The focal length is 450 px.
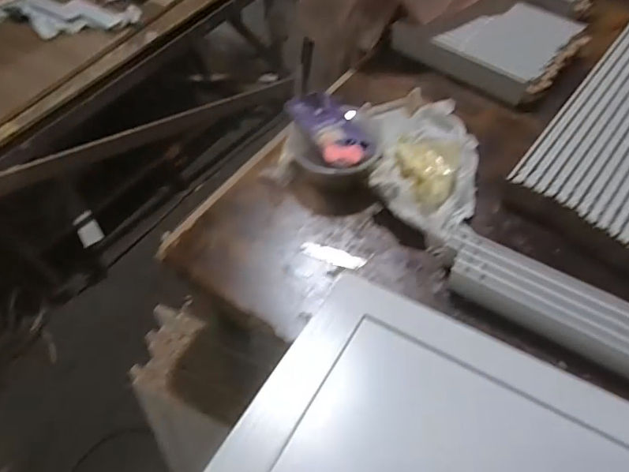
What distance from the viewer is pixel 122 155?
176.2 cm

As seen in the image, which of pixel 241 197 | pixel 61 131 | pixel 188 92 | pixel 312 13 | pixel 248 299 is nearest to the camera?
pixel 248 299

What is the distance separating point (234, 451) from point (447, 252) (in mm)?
385

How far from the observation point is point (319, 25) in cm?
94.9

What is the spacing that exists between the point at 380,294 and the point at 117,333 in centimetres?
151.1

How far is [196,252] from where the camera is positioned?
0.675m

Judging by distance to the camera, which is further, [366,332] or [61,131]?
[61,131]

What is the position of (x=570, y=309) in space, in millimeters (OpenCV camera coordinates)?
(307, 88, 540)

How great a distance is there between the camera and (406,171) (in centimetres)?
67.5

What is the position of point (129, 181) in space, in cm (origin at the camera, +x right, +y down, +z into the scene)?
(-74.5, -22.0, 182.4)

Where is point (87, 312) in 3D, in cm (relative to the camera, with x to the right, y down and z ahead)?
(-86.2, 28.9, 172.4)

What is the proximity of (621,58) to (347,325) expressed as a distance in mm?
658

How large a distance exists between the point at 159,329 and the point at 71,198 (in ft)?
3.346

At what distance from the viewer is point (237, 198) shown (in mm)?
719

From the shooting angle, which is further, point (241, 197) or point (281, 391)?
point (241, 197)

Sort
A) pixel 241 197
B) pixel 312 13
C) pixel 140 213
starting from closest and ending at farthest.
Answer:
1. pixel 241 197
2. pixel 312 13
3. pixel 140 213

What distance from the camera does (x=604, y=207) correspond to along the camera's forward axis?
2.019 feet

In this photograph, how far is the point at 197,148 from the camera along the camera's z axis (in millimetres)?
2005

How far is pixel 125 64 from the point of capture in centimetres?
141.4

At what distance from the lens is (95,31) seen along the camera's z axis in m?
1.426

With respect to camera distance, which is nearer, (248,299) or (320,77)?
(248,299)

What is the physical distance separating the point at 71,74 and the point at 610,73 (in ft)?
4.424

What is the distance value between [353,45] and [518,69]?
13.23 inches
